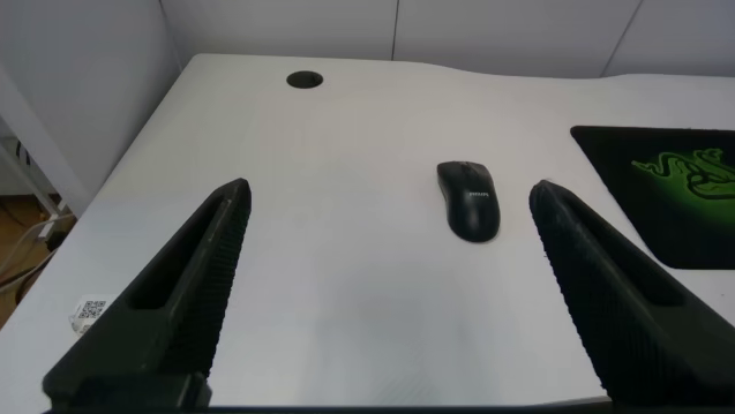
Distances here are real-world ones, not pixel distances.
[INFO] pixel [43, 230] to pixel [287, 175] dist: 124.8 cm
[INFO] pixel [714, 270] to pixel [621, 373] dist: 42.8 cm
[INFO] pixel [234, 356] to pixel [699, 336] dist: 29.0 cm
